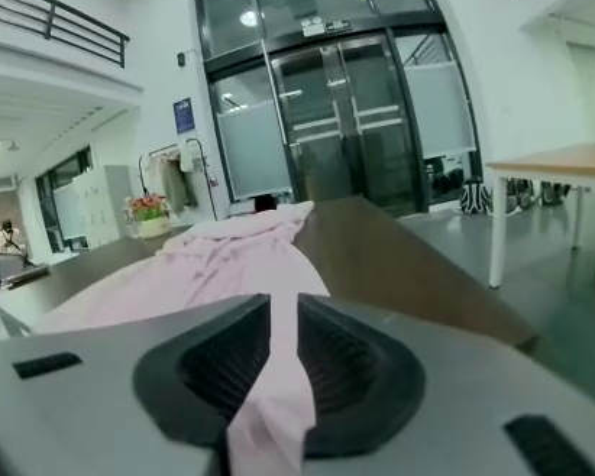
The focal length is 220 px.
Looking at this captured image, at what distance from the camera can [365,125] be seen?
2424 mm

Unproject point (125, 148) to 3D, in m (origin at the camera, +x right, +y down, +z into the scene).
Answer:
(-2.659, -1.269, 2.571)

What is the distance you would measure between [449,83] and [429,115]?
0.570 metres

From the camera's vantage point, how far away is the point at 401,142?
245.1 centimetres

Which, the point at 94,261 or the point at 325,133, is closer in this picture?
the point at 94,261

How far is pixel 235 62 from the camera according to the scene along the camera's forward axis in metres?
2.232

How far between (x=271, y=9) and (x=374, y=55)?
1637 mm

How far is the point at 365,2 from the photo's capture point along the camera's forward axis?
1848 mm

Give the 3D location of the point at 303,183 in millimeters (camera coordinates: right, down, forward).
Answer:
(81, -710, 2768)

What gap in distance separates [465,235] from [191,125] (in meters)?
3.375

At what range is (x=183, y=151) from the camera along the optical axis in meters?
2.228

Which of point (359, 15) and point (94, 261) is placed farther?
point (359, 15)

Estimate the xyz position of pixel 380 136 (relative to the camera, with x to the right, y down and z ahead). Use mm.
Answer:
(1059, -1226, 2455)

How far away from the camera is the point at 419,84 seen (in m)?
2.183

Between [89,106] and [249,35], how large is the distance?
2.756 meters

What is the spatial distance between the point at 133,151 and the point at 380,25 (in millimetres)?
3924

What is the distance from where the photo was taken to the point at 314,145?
2.585 m

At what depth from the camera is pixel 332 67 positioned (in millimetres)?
2200

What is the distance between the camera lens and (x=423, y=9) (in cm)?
175.6

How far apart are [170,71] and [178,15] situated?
934 mm
